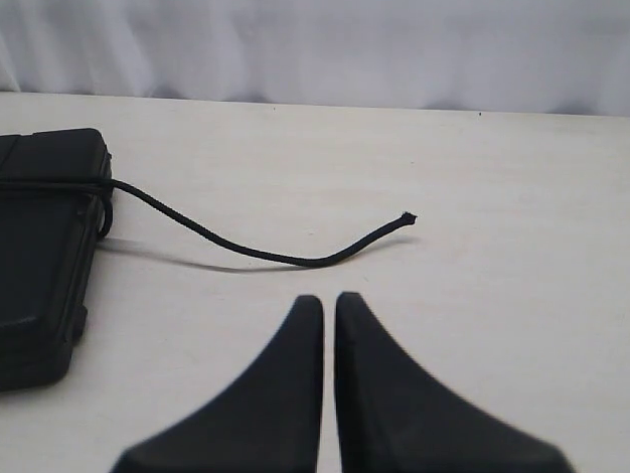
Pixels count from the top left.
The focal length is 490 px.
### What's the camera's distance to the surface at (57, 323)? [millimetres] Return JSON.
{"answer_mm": 307}

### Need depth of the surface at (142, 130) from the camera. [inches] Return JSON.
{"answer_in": 24.7}

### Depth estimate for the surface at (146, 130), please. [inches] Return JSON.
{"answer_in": 24.7}

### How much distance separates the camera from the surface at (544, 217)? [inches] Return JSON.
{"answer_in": 19.0}

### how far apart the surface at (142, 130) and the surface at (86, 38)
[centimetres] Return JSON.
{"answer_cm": 16.7}

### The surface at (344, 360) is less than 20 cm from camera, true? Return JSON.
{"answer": true}

